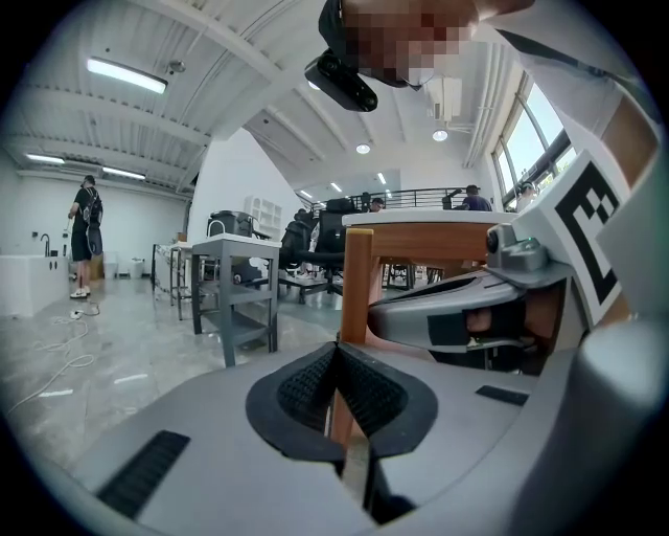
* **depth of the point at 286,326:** 113.6 centimetres
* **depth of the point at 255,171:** 354.3 centimetres
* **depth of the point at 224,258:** 76.6 centimetres
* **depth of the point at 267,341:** 115.6 centimetres
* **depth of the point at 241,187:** 323.1 centimetres
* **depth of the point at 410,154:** 580.6 centimetres
